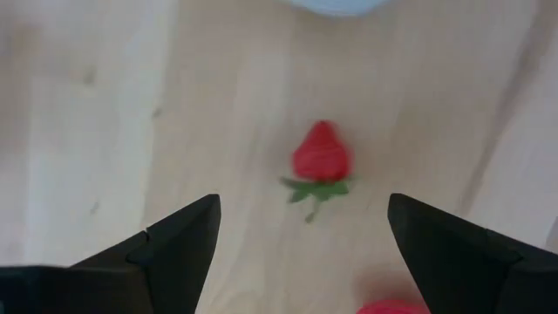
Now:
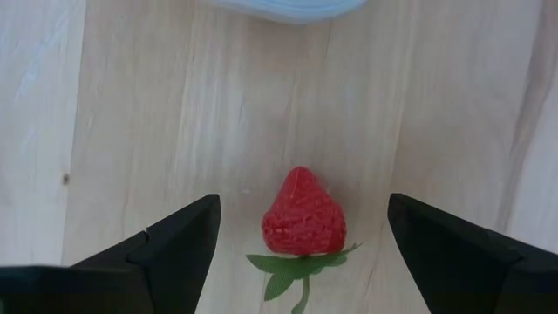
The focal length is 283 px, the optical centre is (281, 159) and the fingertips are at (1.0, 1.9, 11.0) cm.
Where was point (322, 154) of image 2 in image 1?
[339, 114]
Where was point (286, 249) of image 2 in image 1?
[306, 175]
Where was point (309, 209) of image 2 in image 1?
[325, 150]
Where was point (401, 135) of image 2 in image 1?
[402, 104]
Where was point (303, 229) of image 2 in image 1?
[319, 163]
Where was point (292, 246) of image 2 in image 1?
[310, 173]
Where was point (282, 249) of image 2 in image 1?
[303, 174]
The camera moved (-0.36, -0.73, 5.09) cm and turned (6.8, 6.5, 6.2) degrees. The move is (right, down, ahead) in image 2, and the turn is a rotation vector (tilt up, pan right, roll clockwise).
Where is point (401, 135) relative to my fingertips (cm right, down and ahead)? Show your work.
In image 1: (402, 104)
Lens distortion: small
Corrected for the turn = (402, 104) rotated by (-6.8, -6.5, -6.2) degrees = (359, 129)
Parallax in x = 359 - 401 = -42 px
Pixels from centre = 359 - 281 = 78 px
Depth = (focal length * move right - pixels from centre * move ahead) / parallax = (283 * (-0.36) - 78 * 5.09) / (-42) = (-101.88 - 397.02) / (-42) = -498.9 / (-42) = 11.9 cm
Right of the camera = (x - centre x) * depth / focal length = (401 - 281) * 11.9 / 283 = 5.0 cm
Down from the camera = (y - centre y) * depth / focal length = (135 - 159) * 11.9 / 283 = -1.0 cm
Offset = (right, down, depth) - fingertips = (5.0, -1.0, 11.9) - (1.0, 1.9, 11.0) = (4.0, -2.9, 0.9) cm
Is that point where the fingertips would close? no
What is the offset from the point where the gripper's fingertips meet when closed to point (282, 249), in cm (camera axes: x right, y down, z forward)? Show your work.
In image 1: (303, 174)
Lens distortion: small
Corrected for the turn = (303, 174) rotated by (-6.8, -6.5, -6.2) degrees = (274, 207)
Parallax in y = 207 - 249 = -42 px
Pixels from centre = 207 - 159 = 48 px
Depth = (focal length * move down - pixels from centre * move ahead) / parallax = (283 * (-0.73) - 48 * 5.09) / (-42) = (-206.59 - 244.32) / (-42) = -450.91 / (-42) = 10.7 cm
Right of the camera = (x - centre x) * depth / focal length = (282 - 281) * 10.7 / 283 = 0.0 cm
Down from the camera = (y - centre y) * depth / focal length = (249 - 159) * 10.7 / 283 = 3.4 cm
Offset = (right, down, depth) - fingertips = (0.0, 3.4, 10.7) - (1.0, 1.9, 11.0) = (-1.0, 1.5, -0.3) cm
Is that point where the fingertips would close? maybe
